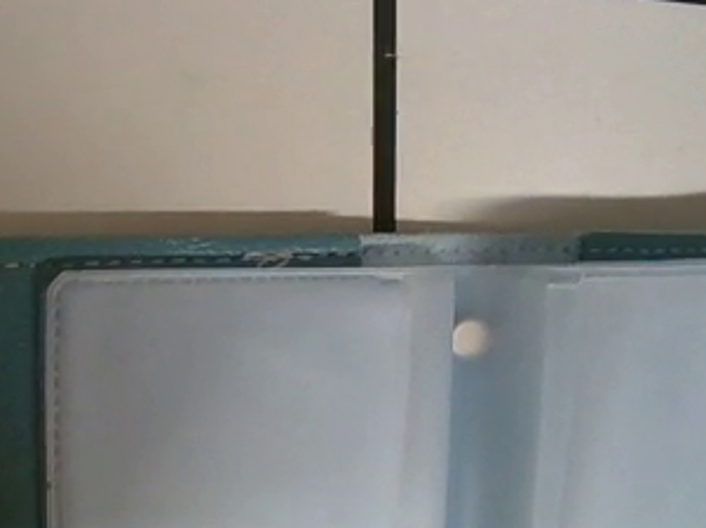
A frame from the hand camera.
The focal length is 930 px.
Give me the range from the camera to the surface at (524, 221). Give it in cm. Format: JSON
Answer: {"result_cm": 16}
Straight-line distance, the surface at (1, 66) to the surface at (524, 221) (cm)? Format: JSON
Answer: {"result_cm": 9}
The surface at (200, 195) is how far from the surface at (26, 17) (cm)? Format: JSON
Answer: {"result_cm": 3}
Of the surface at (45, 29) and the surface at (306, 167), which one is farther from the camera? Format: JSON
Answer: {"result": "surface at (306, 167)"}
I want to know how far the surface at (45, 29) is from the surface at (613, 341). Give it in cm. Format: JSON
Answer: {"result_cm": 10}
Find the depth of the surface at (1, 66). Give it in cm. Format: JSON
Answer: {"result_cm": 11}
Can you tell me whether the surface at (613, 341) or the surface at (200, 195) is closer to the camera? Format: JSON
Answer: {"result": "surface at (200, 195)"}
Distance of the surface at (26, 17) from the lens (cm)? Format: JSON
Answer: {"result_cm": 11}
